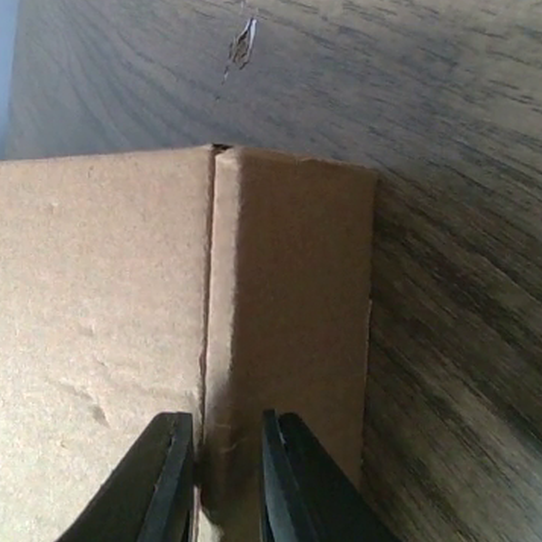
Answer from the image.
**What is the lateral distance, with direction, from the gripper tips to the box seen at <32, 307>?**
left: 4.2 cm

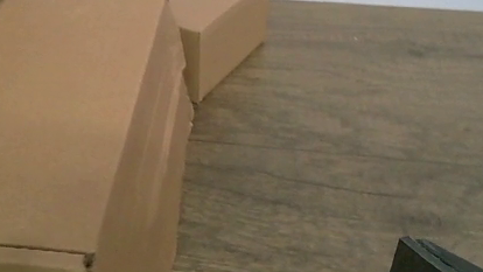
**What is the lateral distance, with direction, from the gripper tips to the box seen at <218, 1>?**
right: 2.9 cm

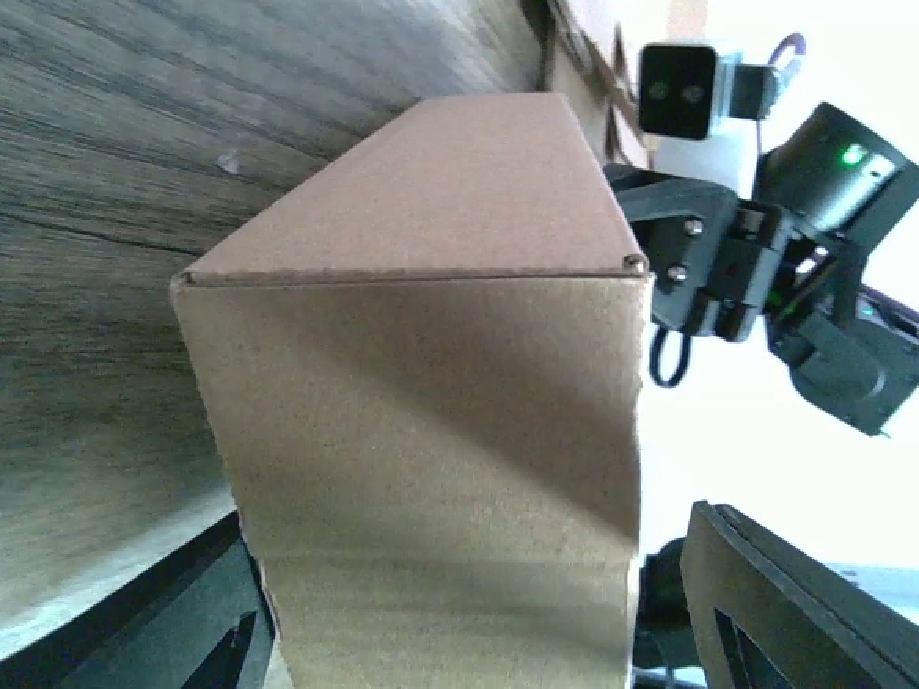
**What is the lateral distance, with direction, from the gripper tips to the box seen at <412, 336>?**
left: 0.8 cm

